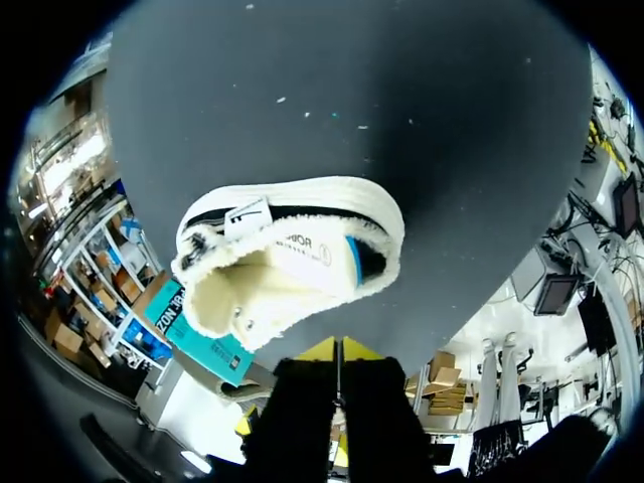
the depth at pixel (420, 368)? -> 322 millimeters
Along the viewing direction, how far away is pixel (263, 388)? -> 1877 millimeters
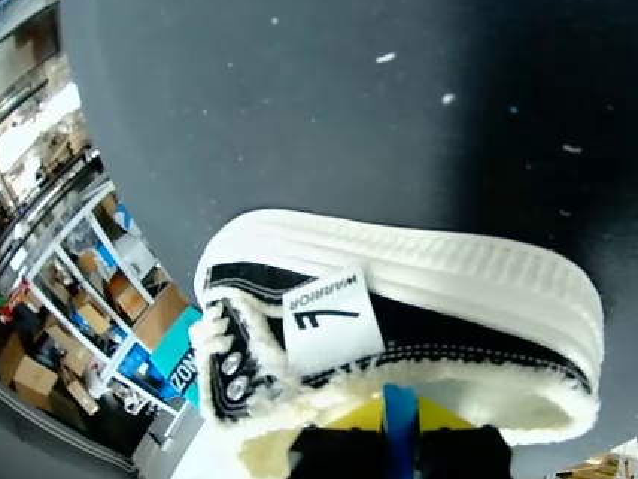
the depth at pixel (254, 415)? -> 97 millimeters
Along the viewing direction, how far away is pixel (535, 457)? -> 209 millimeters
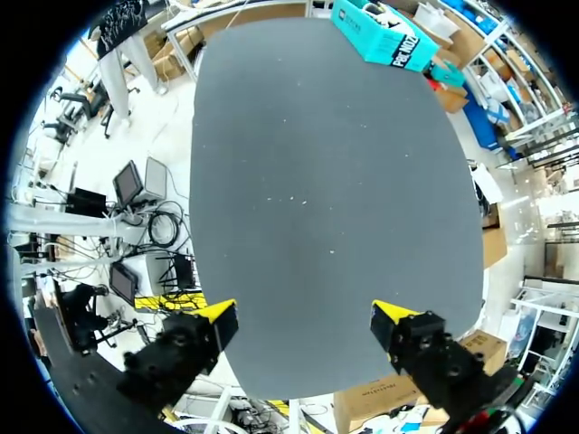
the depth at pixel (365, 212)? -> 331 millimeters
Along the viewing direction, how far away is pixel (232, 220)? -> 319 millimeters
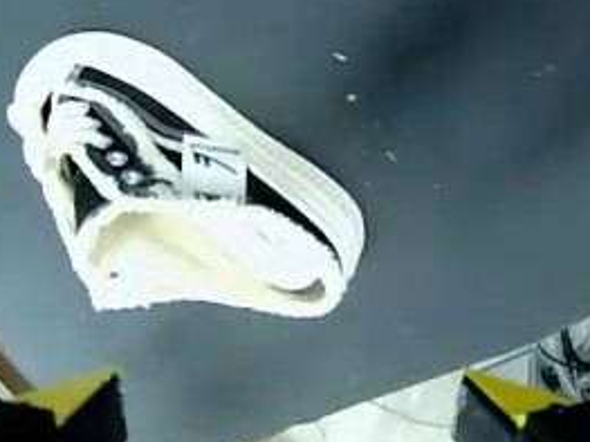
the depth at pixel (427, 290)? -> 291 millimeters
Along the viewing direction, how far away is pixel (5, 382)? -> 1204 millimeters
